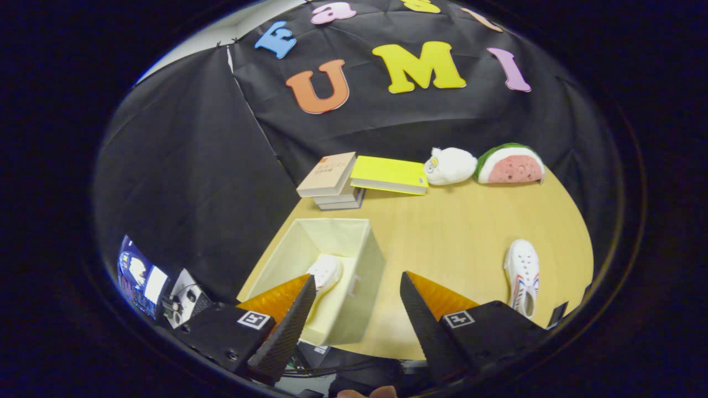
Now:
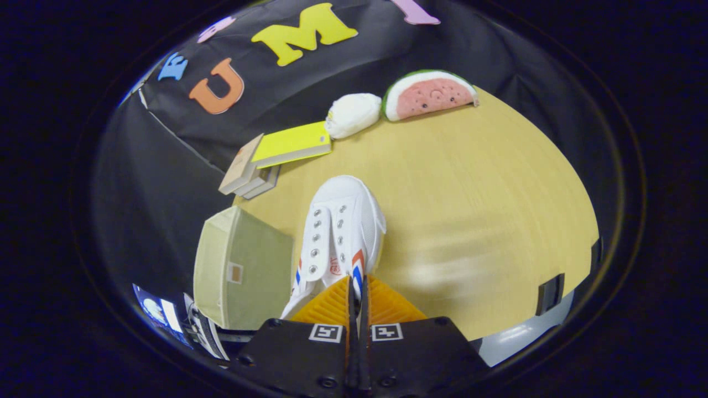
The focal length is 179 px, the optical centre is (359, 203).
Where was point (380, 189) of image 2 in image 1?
[472, 239]
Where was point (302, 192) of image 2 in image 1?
[395, 223]
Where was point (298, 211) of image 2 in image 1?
[391, 238]
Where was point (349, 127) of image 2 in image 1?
[450, 179]
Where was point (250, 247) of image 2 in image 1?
[363, 265]
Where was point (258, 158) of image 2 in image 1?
[355, 176]
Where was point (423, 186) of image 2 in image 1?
[502, 243]
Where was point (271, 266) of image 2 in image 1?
[368, 287]
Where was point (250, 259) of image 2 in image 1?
[360, 277]
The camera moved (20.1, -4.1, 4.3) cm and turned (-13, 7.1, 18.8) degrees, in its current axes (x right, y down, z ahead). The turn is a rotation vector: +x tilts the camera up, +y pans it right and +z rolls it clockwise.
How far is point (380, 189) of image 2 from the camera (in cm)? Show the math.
Match in image 1: (472, 239)
Lens distortion: too large to triangulate
Depth ≈ 37.9 cm
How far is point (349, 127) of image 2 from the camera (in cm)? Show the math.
Match in image 1: (450, 179)
Lens distortion: too large to triangulate
Depth ≈ 48.4 cm
